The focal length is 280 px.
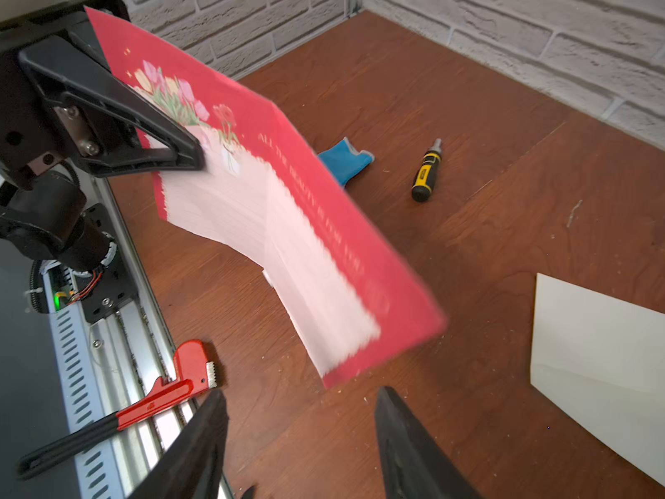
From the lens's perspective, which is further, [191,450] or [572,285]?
[572,285]

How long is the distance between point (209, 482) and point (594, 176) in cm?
56.9

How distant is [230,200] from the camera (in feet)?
0.499

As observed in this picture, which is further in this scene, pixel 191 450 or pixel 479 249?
pixel 479 249

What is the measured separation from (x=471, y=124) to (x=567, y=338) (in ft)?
1.093

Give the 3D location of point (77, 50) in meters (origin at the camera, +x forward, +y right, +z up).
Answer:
(0.115, -0.118, 0.086)

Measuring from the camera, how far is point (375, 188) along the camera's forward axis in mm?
446

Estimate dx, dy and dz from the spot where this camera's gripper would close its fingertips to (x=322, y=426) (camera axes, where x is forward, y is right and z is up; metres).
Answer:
(0.207, 0.000, -0.127)

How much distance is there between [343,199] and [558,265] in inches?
15.83

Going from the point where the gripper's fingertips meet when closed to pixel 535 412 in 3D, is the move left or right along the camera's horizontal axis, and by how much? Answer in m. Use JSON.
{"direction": "right", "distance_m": 0.212}

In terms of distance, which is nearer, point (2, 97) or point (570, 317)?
point (2, 97)

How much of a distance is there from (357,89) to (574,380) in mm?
526

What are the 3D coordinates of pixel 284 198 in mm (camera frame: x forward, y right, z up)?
(120, -22, 21)

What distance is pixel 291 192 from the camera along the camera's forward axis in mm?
113

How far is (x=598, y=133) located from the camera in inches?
18.96

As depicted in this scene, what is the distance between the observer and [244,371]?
12.83 inches

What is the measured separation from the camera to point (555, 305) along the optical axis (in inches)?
13.97

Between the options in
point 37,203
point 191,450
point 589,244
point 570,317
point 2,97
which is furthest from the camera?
point 589,244

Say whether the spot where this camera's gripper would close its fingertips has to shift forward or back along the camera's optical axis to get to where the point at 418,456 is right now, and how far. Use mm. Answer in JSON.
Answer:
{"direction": "back", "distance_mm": 27}

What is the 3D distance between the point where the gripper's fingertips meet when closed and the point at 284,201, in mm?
74

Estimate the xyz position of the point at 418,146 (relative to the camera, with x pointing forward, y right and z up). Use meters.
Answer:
(0.483, 0.140, 0.161)

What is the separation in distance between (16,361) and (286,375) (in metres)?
0.365

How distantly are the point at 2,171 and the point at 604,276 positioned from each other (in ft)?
1.811

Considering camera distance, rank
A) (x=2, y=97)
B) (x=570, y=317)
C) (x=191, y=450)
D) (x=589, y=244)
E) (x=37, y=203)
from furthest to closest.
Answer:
(x=589, y=244), (x=570, y=317), (x=37, y=203), (x=2, y=97), (x=191, y=450)

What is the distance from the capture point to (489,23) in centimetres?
56.4

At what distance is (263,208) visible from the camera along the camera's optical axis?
0.142m

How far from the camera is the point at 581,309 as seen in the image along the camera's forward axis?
0.353 m
